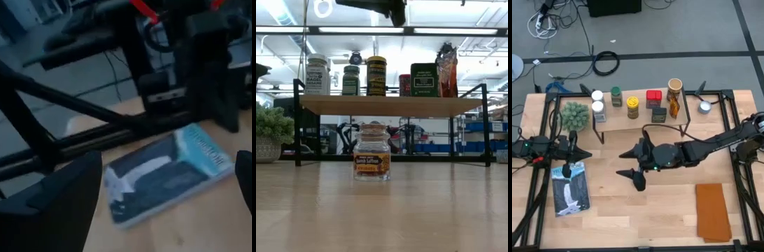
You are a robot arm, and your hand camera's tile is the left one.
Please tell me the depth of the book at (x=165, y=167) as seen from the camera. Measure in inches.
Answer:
17.2 inches
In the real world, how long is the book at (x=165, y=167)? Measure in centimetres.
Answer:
21.6 centimetres
